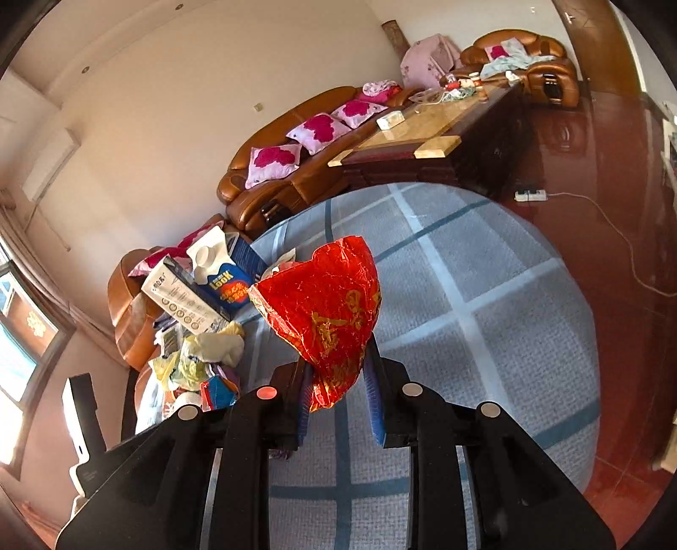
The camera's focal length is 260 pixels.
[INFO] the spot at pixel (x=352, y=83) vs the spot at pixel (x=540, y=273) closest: spot at pixel (x=540, y=273)
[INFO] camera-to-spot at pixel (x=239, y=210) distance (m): 1.8
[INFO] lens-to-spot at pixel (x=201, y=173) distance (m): 2.2
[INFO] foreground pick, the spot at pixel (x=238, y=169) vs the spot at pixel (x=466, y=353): spot at pixel (x=466, y=353)
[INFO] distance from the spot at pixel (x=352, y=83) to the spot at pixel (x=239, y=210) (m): 2.3
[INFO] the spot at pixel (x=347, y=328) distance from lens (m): 0.1
